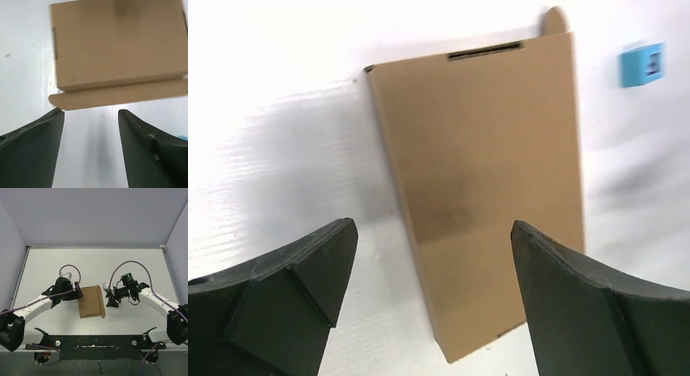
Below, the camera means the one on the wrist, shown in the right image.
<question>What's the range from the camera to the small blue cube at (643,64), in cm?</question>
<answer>25.8</answer>
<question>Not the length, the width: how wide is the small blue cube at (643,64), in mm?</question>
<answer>37</answer>
